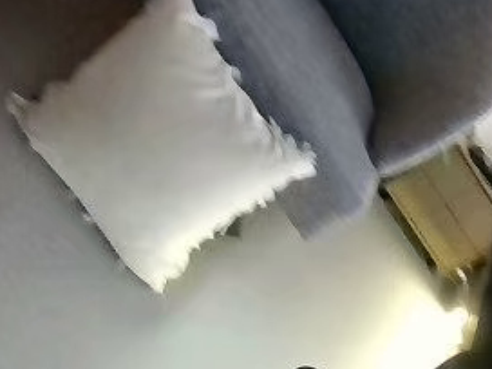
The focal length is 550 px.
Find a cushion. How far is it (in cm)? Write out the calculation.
Location: (152, 131)
Edge pixels: (103, 49), (233, 219)
Span in the image = sqrt((233 - 103)**2 + (219 - 49)**2) = 214 px
Actual span ~ 33.7 cm
Depth = focal length * actual span / span in the image = 550 * 33.7 / 214 = 86.6 cm
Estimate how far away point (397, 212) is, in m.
2.183
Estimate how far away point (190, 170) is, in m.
0.868
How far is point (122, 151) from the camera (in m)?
0.870
